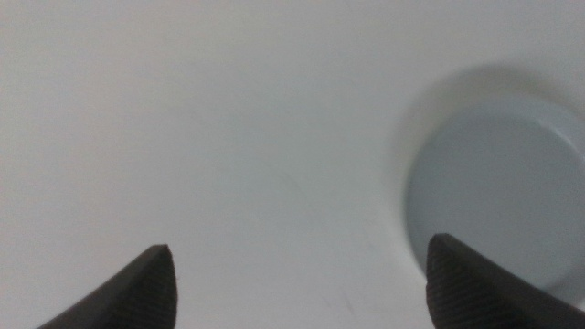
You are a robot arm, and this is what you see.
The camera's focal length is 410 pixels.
How far is the bowl seen at x=498, y=197 beyond where the jaws currently end, along the gripper axis? (in mm) 215 mm
Do I correct left or right to get aligned with the bowl seen at x=498, y=197? right
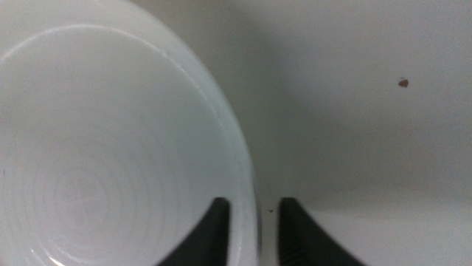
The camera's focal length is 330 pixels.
How far is the white bowl seen at x=96, y=148 beyond where the jaws currently end, along the gripper axis? (in mm) 28 mm
Do I correct left or right to get aligned with the white bowl seen at x=96, y=148? left
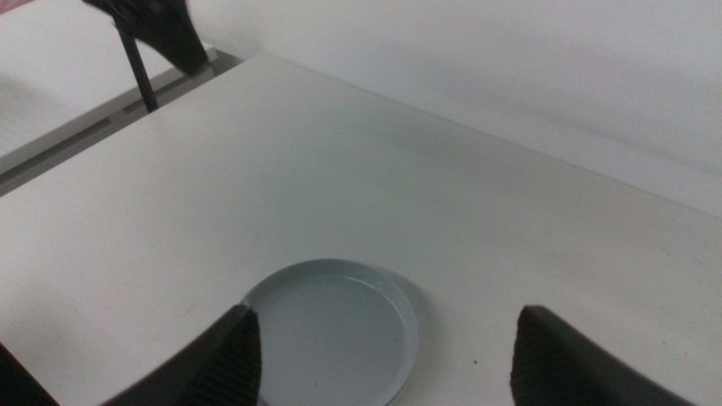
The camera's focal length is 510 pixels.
How far is the bowl seen at x=327, y=332 beyond where the jaws currently end, along the gripper axis? (in mm) 328 mm
Do I correct left or right to get aligned with the bowl seen at x=327, y=332? left
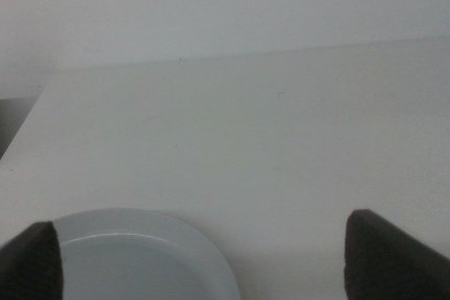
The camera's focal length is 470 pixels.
How far is the grey bowl seen at x=136, y=264 beyond where the jaws currently end, along the gripper axis? (in mm) 165 mm
Do I correct left or right to get aligned with the grey bowl seen at x=136, y=264? left
